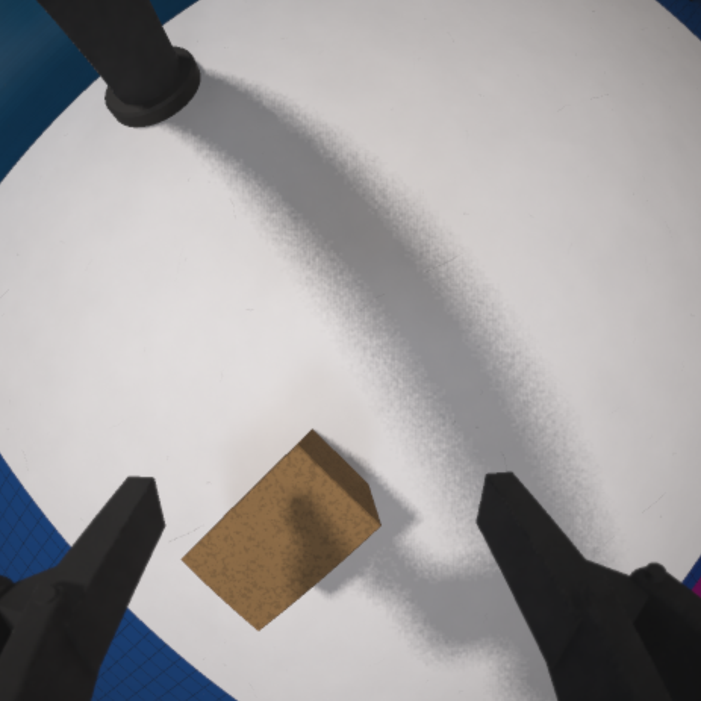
Prompt: aim check on the box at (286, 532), tolerance 4.7 cm
Yes or no?
Response: no

Prompt: side-to-side offset of the point at (168, 258) from fingertips
Measure in centimetres.
Response: 11.3 cm to the left

Prompt: Tell me how far the end effector's fingertips are from the point at (147, 61). Measure in centimetres.
Response: approx. 33.7 cm

Prompt: How far is the box beyond where the jaws currently end, along the gripper axis? Measure in centimetres.
Response: approx. 6.7 cm

Prompt: In the gripper's frame of reference, is the point at (168, 258) up or down from the jaws' axis, and how much? Measure in centimetres.
Response: 5.9 cm up

Prompt: What is the depth value of the point at (168, 258)? Measure in centimetres.
Response: approx. 29.3 cm

